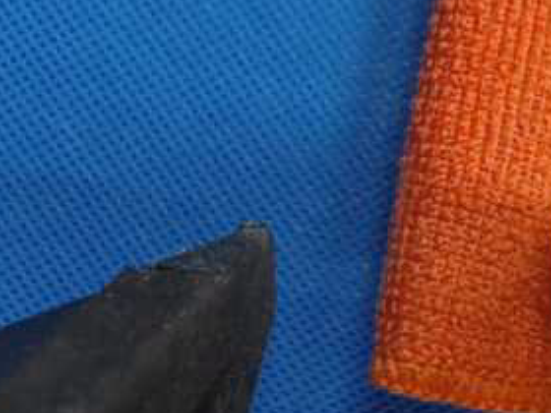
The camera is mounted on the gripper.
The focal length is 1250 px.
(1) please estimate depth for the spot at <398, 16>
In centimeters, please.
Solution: Roughly 16.5 cm
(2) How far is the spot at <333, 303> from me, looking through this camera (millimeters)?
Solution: Roughly 162 mm
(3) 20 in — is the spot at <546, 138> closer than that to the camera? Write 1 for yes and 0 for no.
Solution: 1
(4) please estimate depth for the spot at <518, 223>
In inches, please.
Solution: Roughly 6.6 in
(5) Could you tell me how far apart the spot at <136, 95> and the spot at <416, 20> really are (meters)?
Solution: Roughly 0.039 m
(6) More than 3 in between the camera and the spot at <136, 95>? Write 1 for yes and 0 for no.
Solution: 1
